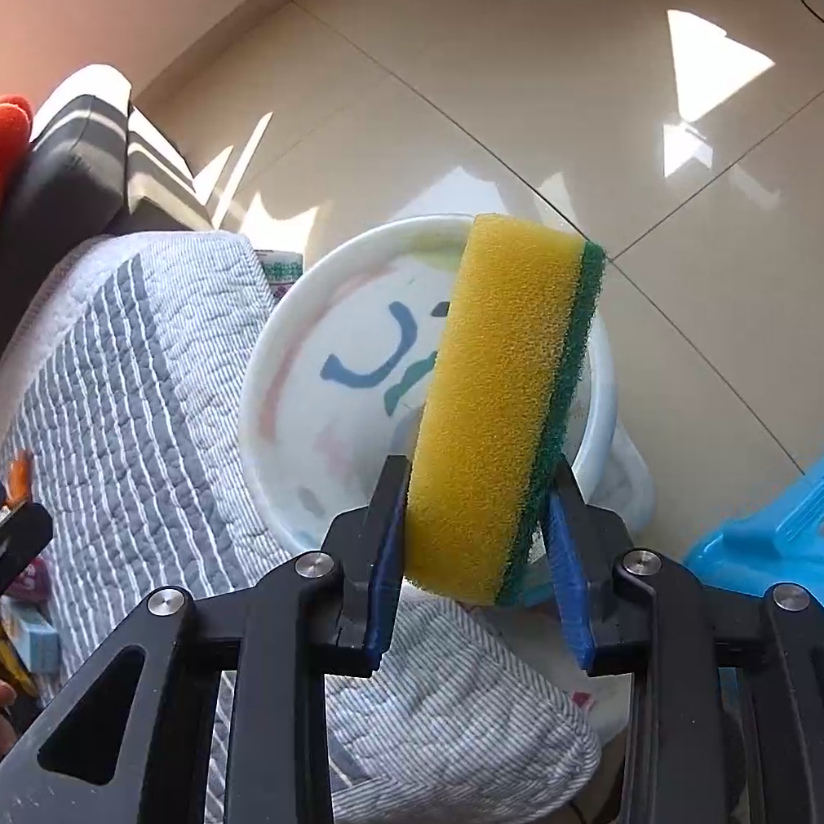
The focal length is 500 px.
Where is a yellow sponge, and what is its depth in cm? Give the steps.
Pixel: (523, 296)
Opposite edges: (428, 394), (565, 428)
Size in pixels = √((565 − 428)² + (428 − 394)²) = 141 px
Actual size ≈ 3.1 cm
Distance from the camera = focal length × actual size / size in pixels = 500 × 3.1 / 141 = 11.0 cm
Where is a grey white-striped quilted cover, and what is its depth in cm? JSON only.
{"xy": [455, 734], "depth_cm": 20.2}
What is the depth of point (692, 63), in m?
0.639
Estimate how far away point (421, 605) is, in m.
0.262
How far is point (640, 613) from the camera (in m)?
0.071
